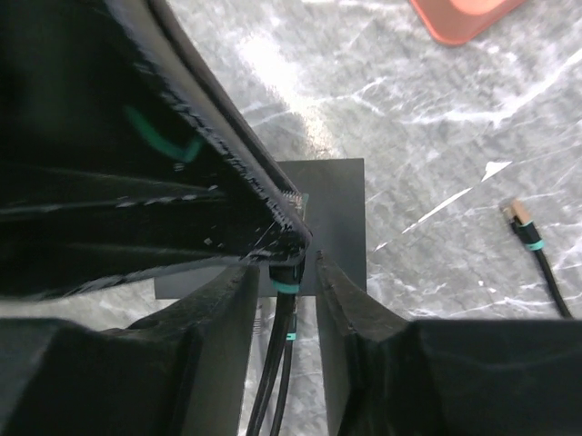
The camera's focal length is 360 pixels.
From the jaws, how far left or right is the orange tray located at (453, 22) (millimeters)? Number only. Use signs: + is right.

113

